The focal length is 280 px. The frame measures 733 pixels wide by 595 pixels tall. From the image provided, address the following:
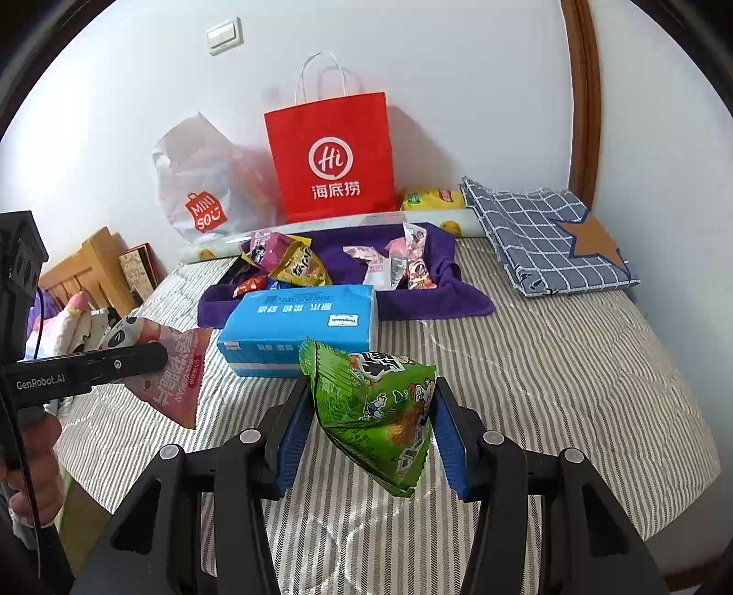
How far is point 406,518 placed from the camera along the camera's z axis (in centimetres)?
16.4

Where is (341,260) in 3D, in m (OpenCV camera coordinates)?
(-0.050, -0.083, 0.450)

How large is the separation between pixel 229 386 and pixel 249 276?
8.93 inches

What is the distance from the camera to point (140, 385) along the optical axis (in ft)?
0.430

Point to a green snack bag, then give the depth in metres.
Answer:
(375,412), 0.090 metres

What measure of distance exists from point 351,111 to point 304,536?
567 millimetres

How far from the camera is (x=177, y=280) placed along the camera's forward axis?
49.5 centimetres

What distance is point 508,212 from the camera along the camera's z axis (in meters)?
0.463

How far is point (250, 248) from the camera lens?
16.75 inches

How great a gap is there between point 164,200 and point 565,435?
77.4cm

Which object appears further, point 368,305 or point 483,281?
point 483,281

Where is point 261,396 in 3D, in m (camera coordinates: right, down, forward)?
(-0.112, 0.085, 0.261)

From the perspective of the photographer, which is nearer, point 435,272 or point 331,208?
point 435,272

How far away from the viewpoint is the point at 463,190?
555mm

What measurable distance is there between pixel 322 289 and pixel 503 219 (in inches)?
12.37

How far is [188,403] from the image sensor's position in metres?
0.149

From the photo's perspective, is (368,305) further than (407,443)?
Yes

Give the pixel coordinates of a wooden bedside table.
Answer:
(92, 270)

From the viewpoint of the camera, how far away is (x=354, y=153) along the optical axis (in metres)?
0.453
